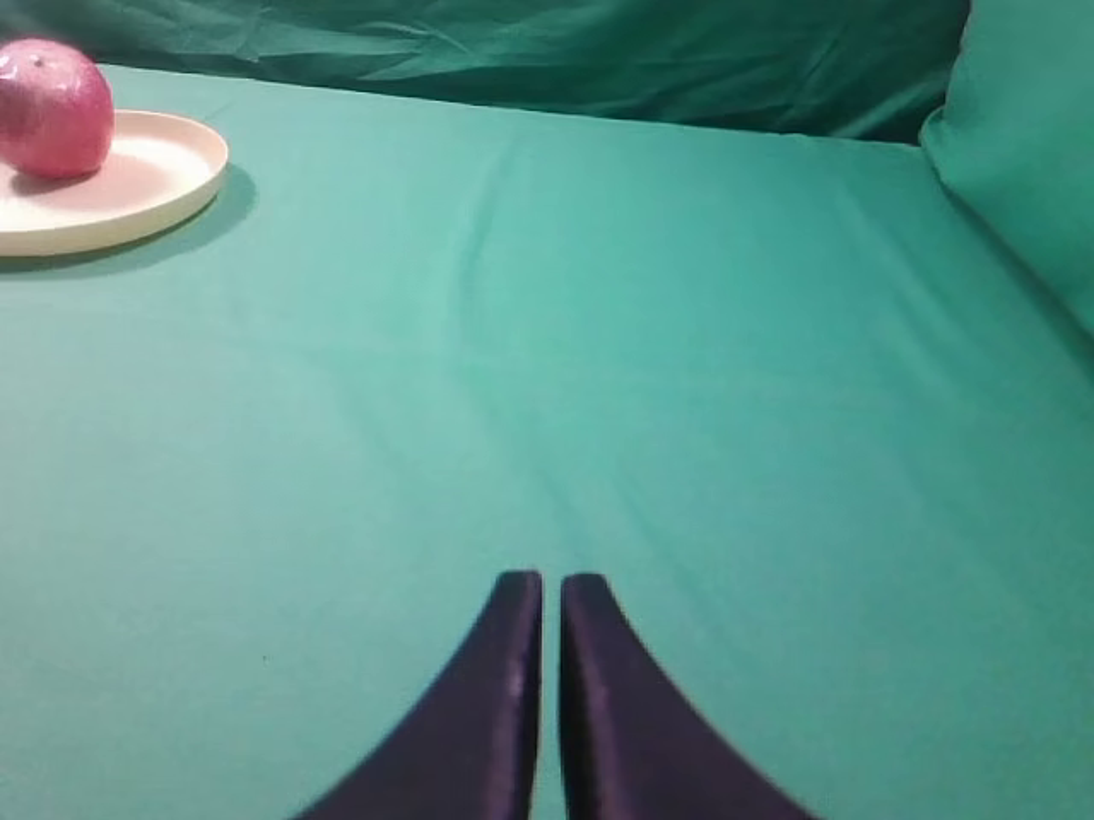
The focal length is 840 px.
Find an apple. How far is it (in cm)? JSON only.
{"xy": [57, 111], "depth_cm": 49.2}
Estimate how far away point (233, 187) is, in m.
0.543
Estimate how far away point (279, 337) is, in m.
0.411
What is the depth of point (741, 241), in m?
0.512
